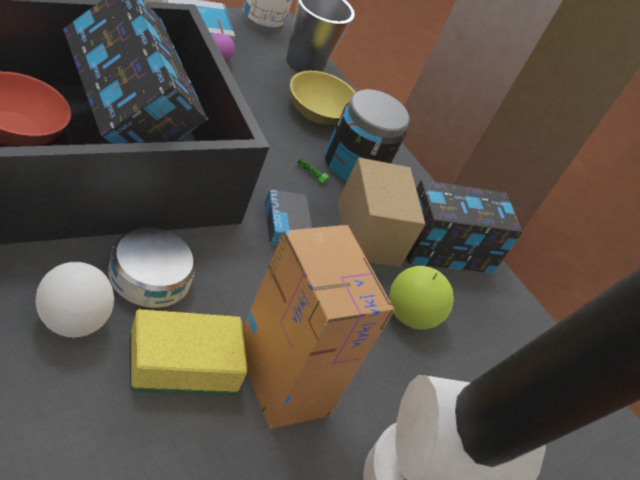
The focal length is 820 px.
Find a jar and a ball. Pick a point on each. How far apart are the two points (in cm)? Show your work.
Jar: at (366, 132), depth ≈ 100.8 cm
Ball: at (74, 299), depth ≈ 72.9 cm
Offset in the image plane ≈ 33.2 cm
Depth offset = 100.8 - 72.9 = 27.9 cm
Straight-line distance = √(offset in the image plane² + depth offset²) = √(33.2² + 27.9²) = 43.4 cm
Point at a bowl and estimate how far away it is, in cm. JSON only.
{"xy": [320, 96], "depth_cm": 116.7}
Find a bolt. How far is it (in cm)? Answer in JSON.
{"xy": [313, 171], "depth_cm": 104.5}
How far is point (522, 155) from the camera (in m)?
2.19
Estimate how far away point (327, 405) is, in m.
0.79
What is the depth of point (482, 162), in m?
2.09
